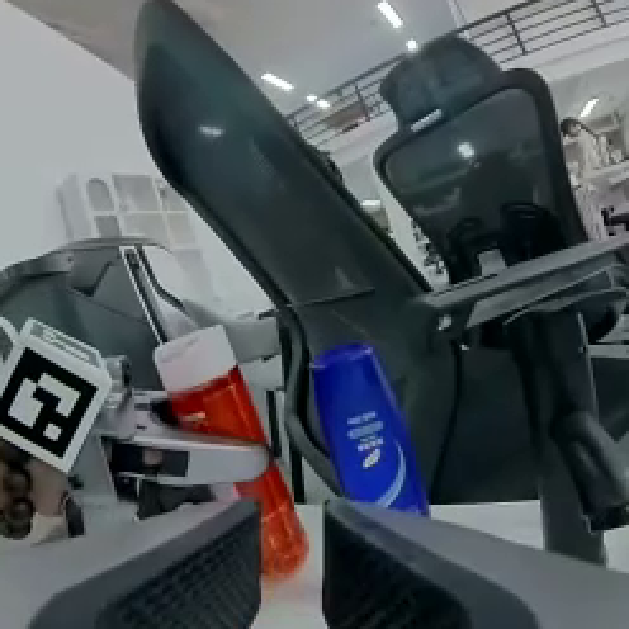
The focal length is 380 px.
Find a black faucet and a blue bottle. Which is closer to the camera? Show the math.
Black faucet: pixel (587, 419), depth ≈ 16.2 cm
Blue bottle: pixel (369, 429), depth ≈ 22.8 cm
Depths: 16.2 < 22.8
Answer: black faucet
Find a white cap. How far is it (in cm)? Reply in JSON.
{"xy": [196, 358], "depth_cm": 25.6}
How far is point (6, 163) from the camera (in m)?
2.006
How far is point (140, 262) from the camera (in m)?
1.280
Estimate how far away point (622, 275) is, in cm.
36.0
